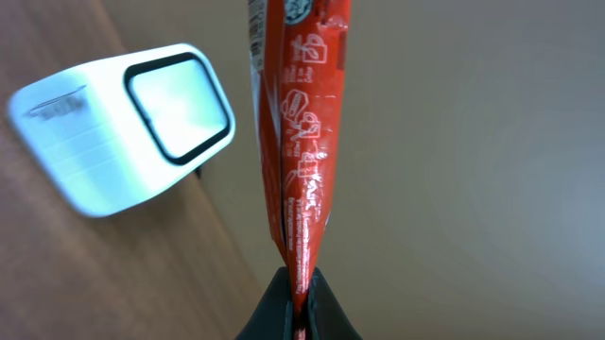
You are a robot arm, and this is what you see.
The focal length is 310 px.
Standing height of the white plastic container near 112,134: 9.1 cm
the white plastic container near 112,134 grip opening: 9.1 cm
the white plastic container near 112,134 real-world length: 14.2 cm
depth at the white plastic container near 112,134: 18.8 cm
